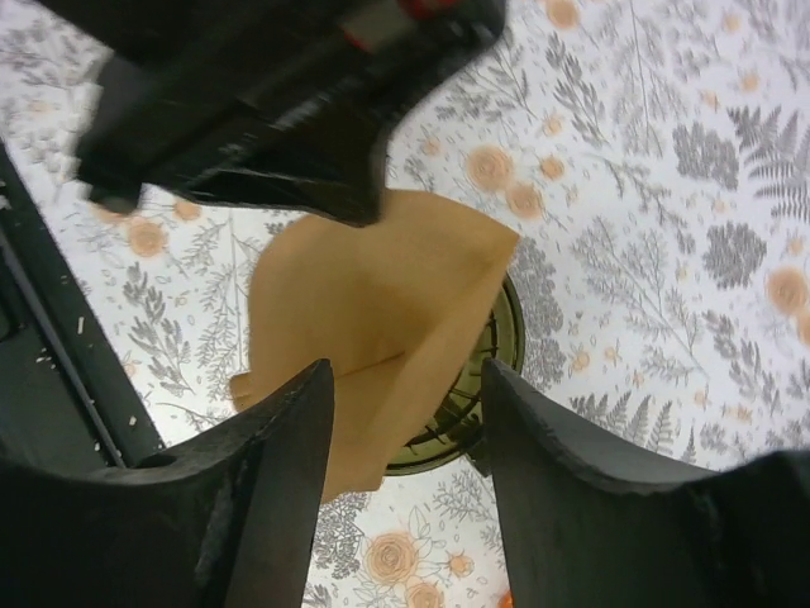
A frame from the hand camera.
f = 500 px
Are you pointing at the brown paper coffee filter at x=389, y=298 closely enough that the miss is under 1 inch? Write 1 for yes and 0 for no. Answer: 0
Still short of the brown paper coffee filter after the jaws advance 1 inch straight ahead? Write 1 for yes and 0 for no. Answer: 1
